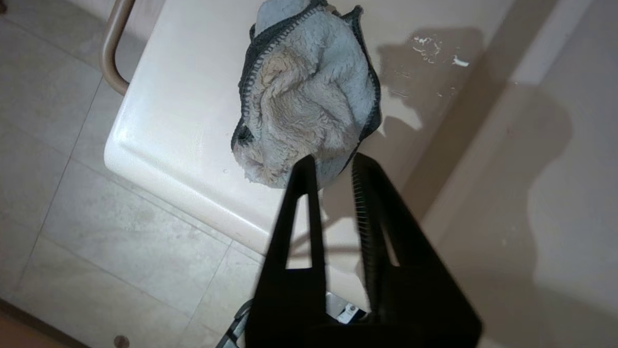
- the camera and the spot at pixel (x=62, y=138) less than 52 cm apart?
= No.
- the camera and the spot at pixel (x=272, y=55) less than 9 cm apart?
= No.
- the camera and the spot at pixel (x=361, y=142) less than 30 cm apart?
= Yes.
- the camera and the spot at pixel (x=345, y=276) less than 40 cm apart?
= Yes.
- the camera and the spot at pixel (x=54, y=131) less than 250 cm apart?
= Yes.
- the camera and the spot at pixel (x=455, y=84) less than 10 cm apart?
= No.
